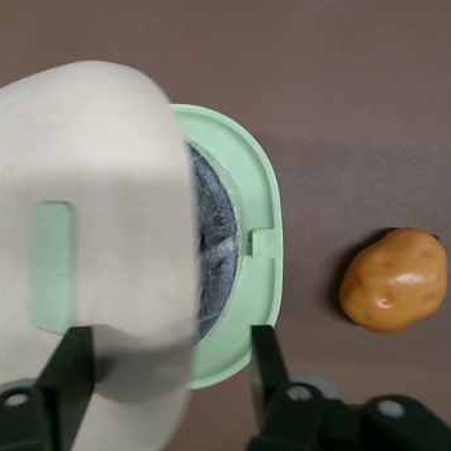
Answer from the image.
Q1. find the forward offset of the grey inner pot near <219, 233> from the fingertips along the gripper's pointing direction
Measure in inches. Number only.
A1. 4.5

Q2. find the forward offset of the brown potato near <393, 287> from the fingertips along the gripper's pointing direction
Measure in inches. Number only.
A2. 8.2

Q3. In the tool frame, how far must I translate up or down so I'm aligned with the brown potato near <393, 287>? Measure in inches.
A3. 2.5 down

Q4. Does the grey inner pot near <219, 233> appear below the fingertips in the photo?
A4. No

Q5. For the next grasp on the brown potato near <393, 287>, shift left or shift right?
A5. right

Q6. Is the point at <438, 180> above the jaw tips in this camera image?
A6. Yes

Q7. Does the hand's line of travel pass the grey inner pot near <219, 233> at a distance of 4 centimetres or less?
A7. Yes

